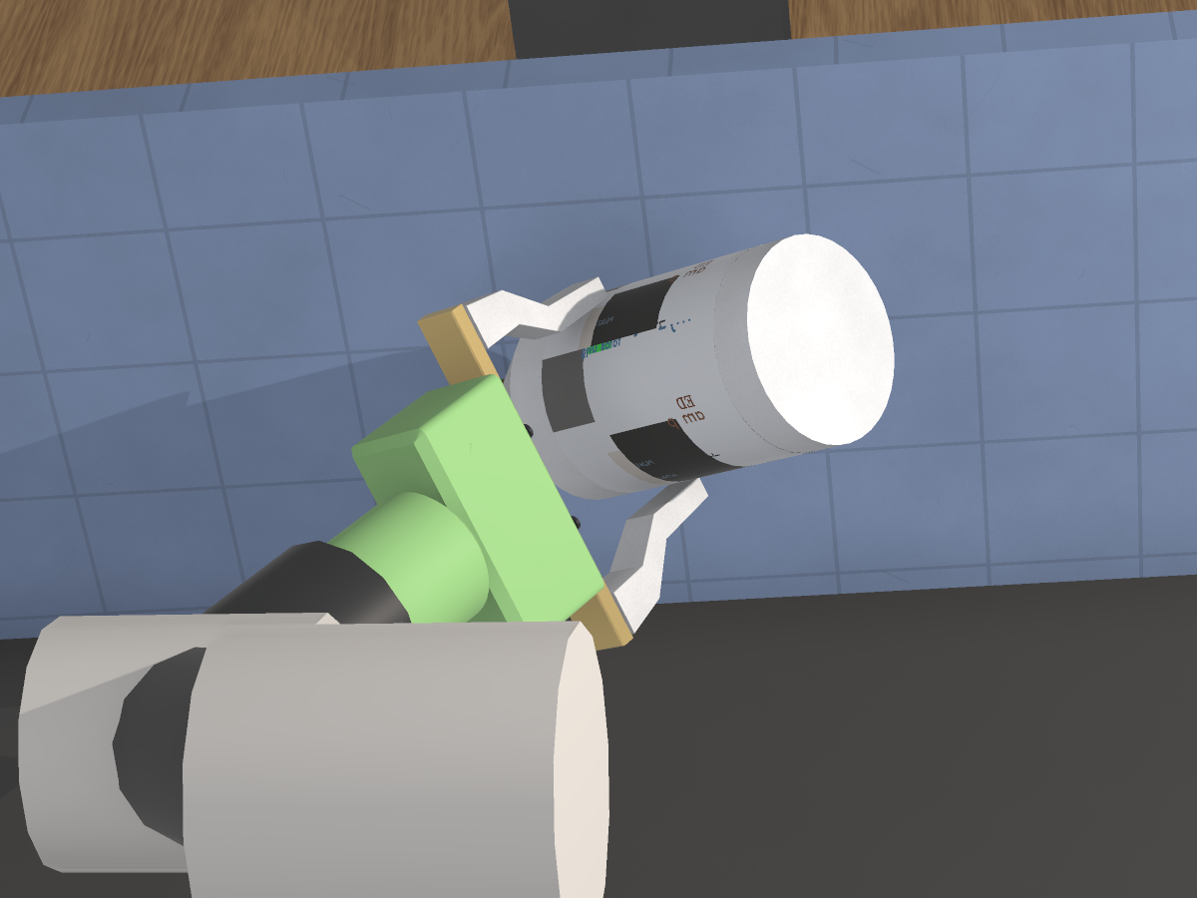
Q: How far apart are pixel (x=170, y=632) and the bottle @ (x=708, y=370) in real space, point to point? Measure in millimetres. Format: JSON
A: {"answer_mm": 203}
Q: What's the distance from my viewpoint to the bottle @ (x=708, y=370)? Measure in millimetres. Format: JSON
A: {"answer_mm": 1015}
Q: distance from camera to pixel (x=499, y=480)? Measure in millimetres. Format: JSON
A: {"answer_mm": 1005}
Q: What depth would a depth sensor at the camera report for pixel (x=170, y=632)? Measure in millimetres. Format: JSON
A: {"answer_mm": 914}
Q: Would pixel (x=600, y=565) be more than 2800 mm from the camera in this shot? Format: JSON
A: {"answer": false}
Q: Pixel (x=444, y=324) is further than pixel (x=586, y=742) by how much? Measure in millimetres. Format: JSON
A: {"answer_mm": 308}
